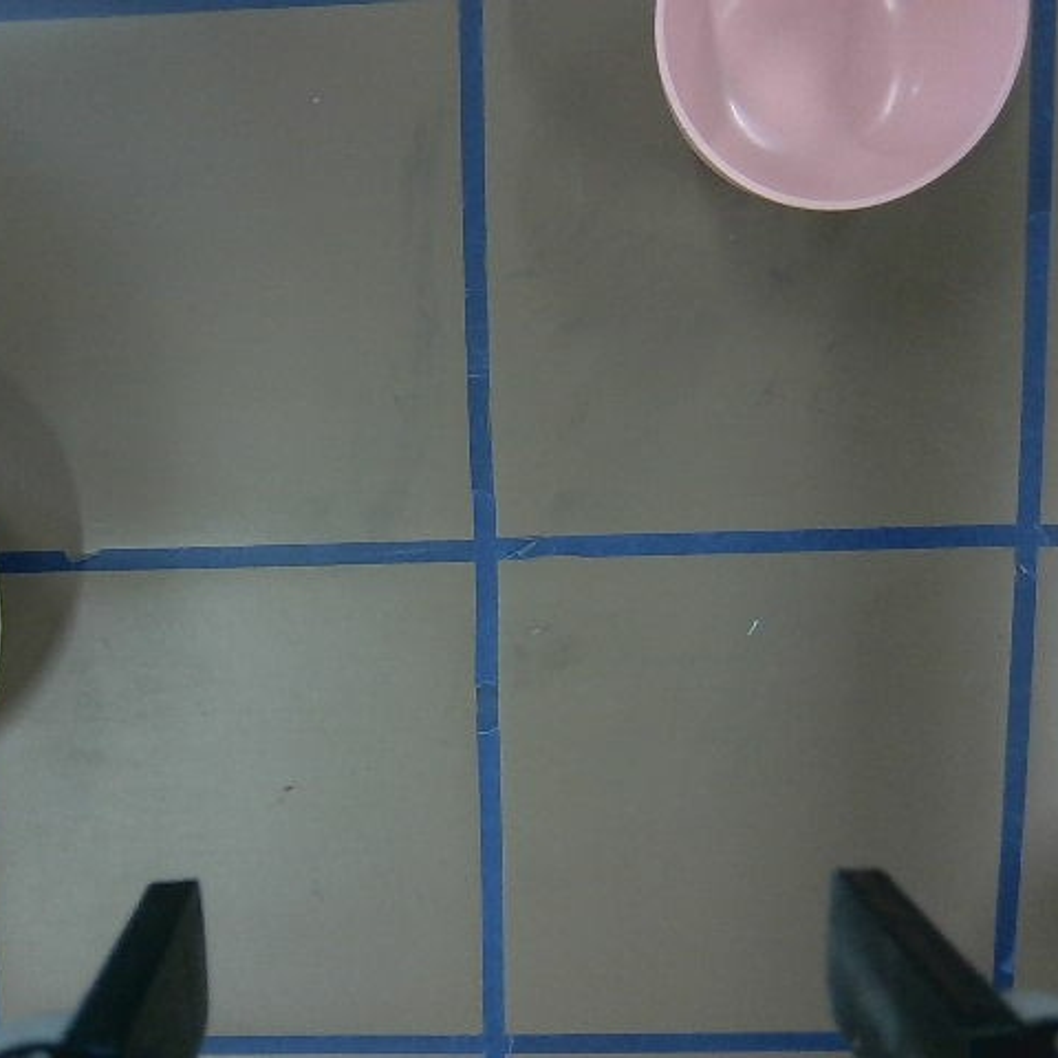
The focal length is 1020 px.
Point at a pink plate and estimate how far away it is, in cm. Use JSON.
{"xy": [829, 104], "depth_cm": 42.4}
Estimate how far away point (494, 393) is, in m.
0.450
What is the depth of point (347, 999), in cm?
48.7
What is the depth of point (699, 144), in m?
0.391
